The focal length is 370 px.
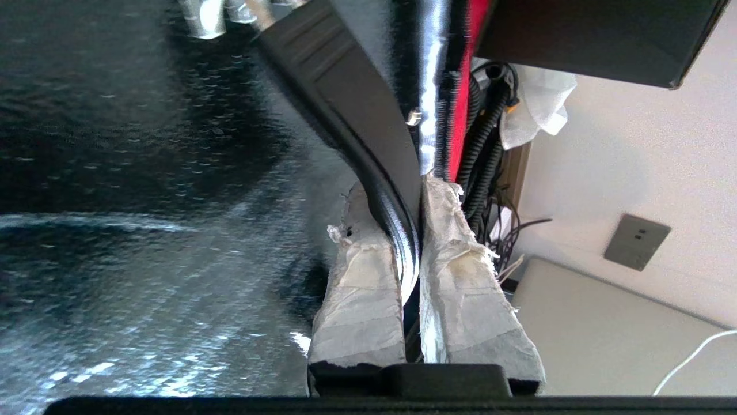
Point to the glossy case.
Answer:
(144, 173)

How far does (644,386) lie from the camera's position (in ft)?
2.81
